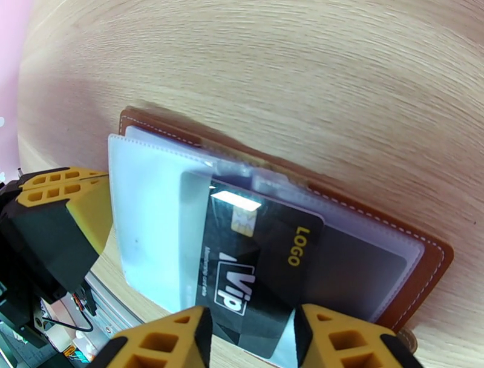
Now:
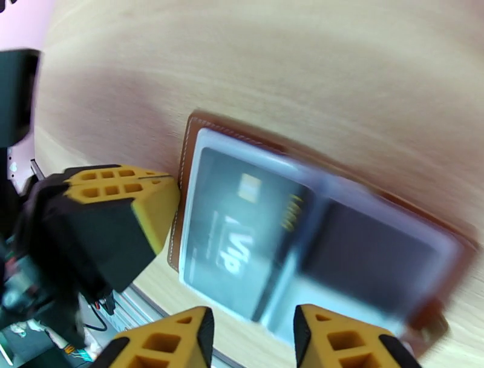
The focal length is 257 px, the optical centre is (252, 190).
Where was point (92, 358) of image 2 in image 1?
[89, 359]
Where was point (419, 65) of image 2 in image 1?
[339, 26]
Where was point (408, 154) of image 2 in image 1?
[331, 138]
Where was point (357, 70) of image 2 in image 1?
[262, 46]
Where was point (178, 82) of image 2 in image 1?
[110, 88]
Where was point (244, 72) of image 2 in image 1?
[157, 70]
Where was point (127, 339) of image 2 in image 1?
on the gripper
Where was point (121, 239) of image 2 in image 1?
[61, 244]
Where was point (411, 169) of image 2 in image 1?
[337, 157]
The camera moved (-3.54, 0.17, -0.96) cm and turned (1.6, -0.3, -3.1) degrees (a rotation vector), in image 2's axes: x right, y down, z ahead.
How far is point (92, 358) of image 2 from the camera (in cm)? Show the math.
Match in image 1: (89, 359)
Lens distortion: too large to triangulate
Depth ≈ 41.9 cm
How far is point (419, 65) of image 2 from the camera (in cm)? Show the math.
Match in image 1: (339, 26)
Lens distortion: too large to triangulate
Depth ≈ 7.2 cm
